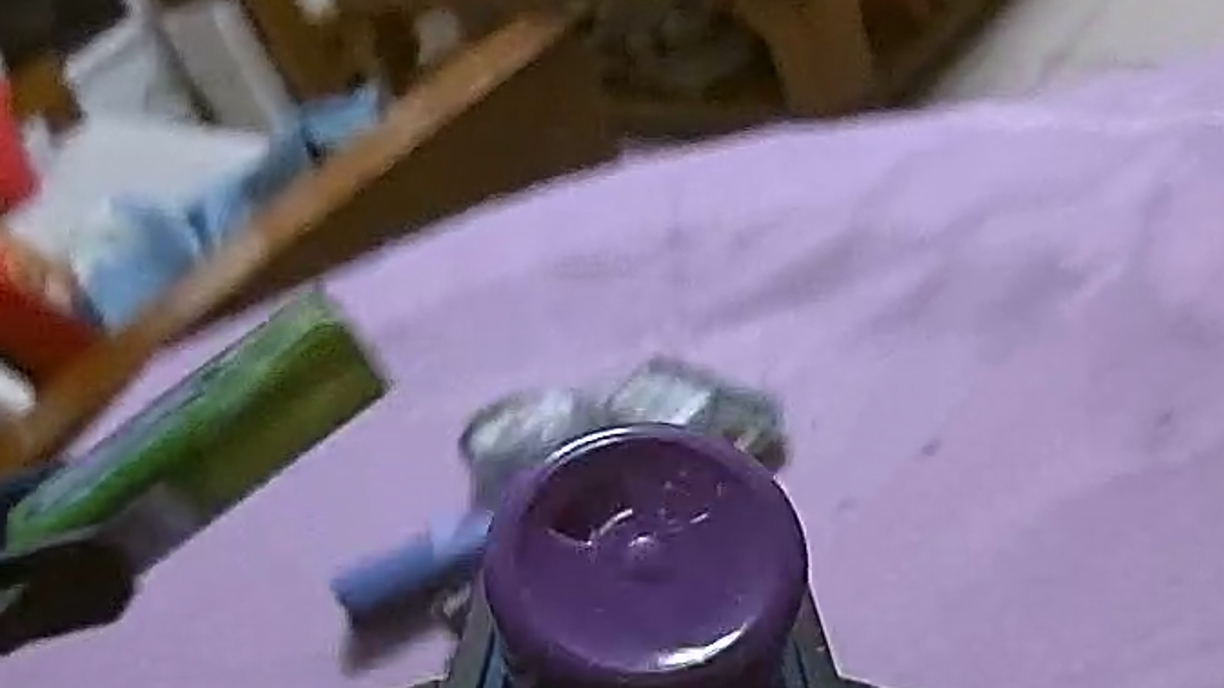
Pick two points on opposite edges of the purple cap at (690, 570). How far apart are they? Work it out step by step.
Real size ≈ 2.7 cm
Edges: (490, 548), (805, 584)
Size in pixels = √((805 - 490)² + (584 - 548)²) = 317 px
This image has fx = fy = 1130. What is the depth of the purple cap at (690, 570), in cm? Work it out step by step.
Depth = focal length · real size / size in pixels = 1130 · 2.7 / 317 = 9.6 cm
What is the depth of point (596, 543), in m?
0.094
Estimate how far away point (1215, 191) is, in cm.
30.6
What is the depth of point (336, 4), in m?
2.507
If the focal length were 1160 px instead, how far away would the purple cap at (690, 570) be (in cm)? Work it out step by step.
Depth = focal length · real size / size in pixels = 1160 · 2.7 / 317 = 9.9 cm
